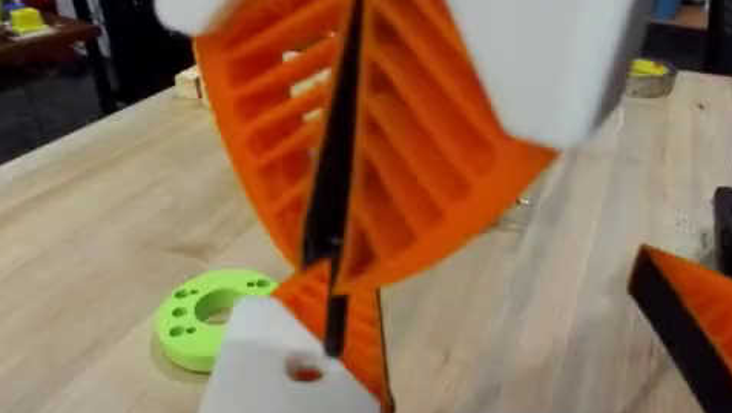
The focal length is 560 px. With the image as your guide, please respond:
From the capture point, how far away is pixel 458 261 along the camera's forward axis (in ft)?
1.515

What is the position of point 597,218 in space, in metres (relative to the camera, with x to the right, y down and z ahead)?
(0.216, 0.012, 0.516)

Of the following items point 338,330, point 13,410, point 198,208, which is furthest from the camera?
point 198,208

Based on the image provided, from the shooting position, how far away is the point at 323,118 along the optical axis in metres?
0.128

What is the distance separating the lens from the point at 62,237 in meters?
0.498

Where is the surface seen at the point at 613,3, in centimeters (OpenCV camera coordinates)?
(3.7, -3.0, 8.4)

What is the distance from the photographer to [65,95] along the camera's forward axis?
324.1cm

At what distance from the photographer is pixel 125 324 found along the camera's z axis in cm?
40.5

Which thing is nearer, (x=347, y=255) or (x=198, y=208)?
(x=347, y=255)

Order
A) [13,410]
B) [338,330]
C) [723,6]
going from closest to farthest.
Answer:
[338,330] < [13,410] < [723,6]

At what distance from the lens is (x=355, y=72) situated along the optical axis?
0.124 m

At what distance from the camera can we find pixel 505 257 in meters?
0.468

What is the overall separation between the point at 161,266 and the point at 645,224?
427 millimetres

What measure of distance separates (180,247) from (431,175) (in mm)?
406

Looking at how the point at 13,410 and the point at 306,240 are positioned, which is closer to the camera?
the point at 306,240

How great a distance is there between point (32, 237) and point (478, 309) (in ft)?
1.282

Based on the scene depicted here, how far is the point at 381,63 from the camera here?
4.51 inches

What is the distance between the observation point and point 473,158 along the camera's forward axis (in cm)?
11.2

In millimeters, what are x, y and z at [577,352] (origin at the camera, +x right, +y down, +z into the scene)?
(145, 100, 377)

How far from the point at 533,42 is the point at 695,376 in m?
0.099

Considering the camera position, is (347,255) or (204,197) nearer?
(347,255)

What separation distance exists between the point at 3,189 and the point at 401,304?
0.431 m

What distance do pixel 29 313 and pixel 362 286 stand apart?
377 mm
